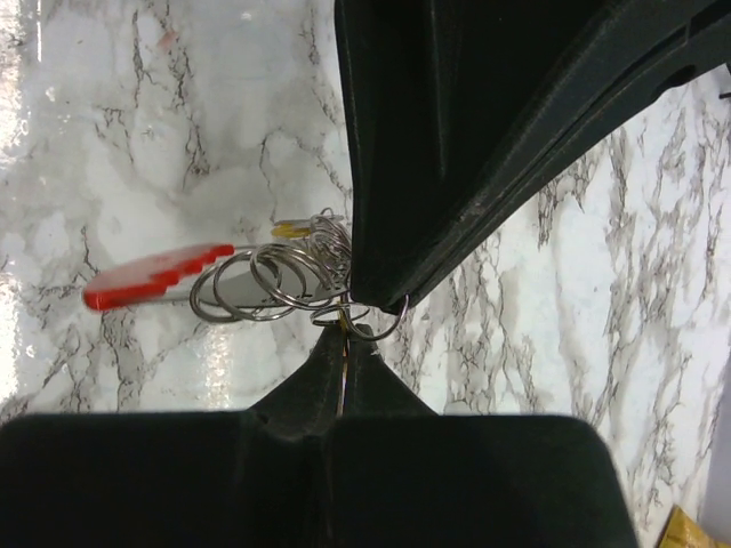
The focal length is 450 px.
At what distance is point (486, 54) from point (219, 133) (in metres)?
0.198

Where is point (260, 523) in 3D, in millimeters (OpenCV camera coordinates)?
(-11, 24, 44)

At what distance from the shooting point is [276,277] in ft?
0.542

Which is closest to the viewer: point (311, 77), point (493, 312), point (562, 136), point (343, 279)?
point (562, 136)

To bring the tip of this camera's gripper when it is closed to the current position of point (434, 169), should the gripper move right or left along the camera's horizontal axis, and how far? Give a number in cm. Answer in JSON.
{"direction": "right", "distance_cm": 2.0}

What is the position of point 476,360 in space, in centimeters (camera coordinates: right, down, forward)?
(8.5, 6.6, 35.1)

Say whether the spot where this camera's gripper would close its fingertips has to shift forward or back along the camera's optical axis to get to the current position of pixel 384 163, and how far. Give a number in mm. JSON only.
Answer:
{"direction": "back", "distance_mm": 44}

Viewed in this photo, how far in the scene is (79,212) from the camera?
0.226 m

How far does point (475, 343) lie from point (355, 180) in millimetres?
264

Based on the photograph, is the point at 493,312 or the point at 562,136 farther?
the point at 493,312

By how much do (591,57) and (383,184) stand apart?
0.048 meters

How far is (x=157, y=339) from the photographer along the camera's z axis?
24.9 cm

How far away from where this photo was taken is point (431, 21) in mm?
90

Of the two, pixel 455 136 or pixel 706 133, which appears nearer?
pixel 455 136

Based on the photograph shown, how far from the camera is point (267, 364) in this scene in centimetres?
27.8

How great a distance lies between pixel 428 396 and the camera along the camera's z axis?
335 millimetres

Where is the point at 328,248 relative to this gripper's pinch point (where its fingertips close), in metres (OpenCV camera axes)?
(-0.008, -0.029, 0.007)

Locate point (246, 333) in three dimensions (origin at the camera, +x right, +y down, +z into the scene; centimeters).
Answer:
(-7.4, 3.5, 27.0)

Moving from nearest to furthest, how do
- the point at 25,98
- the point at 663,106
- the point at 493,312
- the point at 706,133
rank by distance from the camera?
the point at 25,98, the point at 493,312, the point at 663,106, the point at 706,133

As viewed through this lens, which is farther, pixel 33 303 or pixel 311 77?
pixel 311 77

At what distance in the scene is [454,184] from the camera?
0.093 metres

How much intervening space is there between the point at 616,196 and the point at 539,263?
0.347 feet

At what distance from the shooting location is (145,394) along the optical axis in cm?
25.0

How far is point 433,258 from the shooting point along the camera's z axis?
101 mm

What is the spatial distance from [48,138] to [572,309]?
0.390m

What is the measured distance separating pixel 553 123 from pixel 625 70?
16mm

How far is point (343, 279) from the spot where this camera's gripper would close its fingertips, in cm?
1.9
